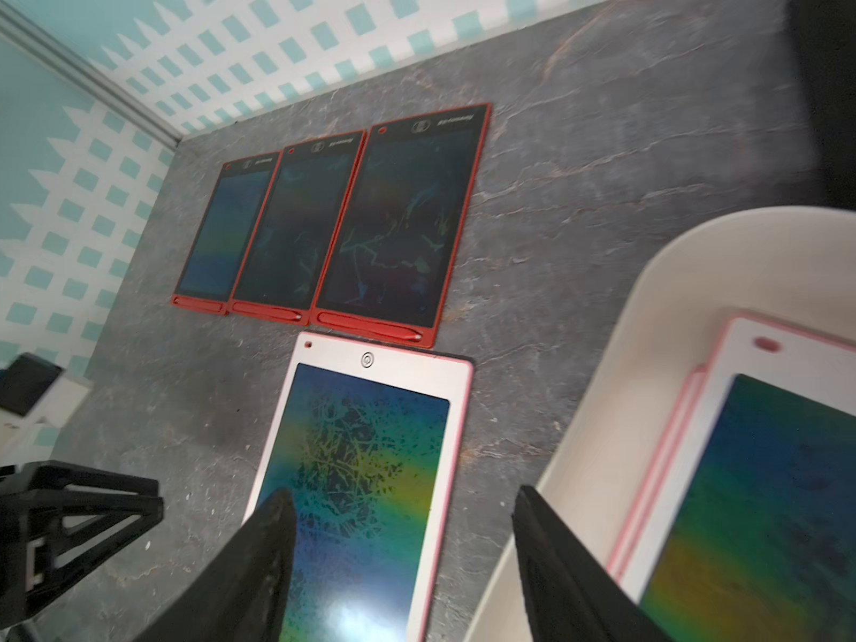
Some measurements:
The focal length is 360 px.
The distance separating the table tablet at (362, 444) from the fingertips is 0.21 m.
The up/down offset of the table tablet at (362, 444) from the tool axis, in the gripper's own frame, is 0.14 m down.
